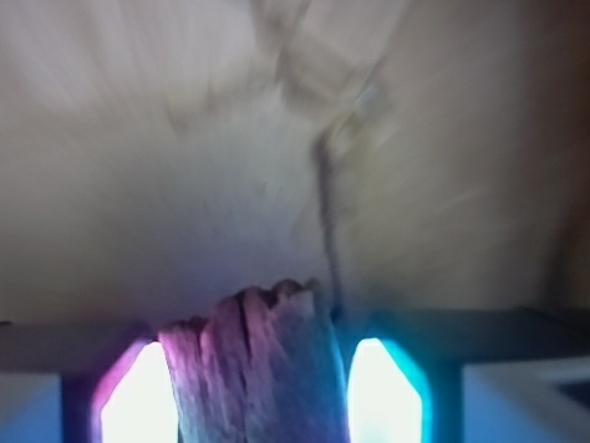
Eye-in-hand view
Q1. Find the depth of the surface at (14,6). Use m.
A1. 0.068

Q2. Camera-to-surface at (159,107) range in m?
A2. 0.081

Q3. What is the distance between the surface at (442,24) and the surface at (159,107), measured point to point in m?
A3. 0.064

Q4. Give me the depth of the surface at (1,208). Use m.
A4. 0.075

